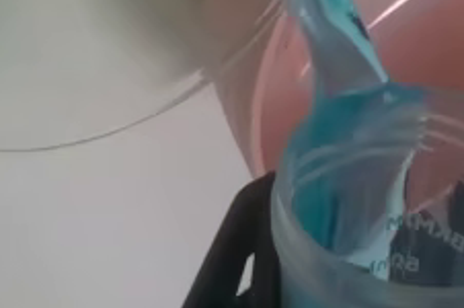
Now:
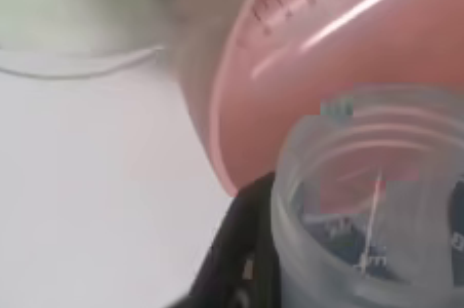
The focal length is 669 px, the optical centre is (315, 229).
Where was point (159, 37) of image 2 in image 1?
[192, 35]
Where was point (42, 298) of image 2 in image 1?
out of view
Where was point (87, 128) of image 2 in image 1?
[120, 138]
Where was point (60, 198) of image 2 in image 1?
[98, 212]
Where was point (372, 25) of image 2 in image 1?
[431, 4]
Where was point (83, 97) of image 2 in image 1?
[113, 107]
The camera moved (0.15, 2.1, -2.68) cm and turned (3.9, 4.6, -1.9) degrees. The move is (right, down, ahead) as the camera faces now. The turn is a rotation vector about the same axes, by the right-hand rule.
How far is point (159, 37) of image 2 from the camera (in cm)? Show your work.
In image 1: (192, 35)
Lens distortion: small
Without the rotation = (192, 35) rotated by (-3.9, -4.6, 1.9) degrees = (144, 76)
Shift in y = 76 - 37 = 39 px
Pixels from centre = 76 - 229 = -153 px
Depth = (focal length × move down - pixels from centre × move ahead) / shift = (669 × 2.1 - (-153) × (-2.68)) / 39 = (1404.9 - 410.04) / 39 = 994.86 / 39 = 25.5 cm
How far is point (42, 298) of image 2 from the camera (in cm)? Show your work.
In image 1: out of view, so can't triangulate
Depth by eye ≈ 31.9 cm
